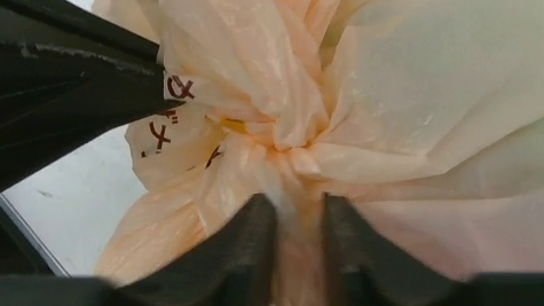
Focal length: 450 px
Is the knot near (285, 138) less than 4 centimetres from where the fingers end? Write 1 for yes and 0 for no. 1
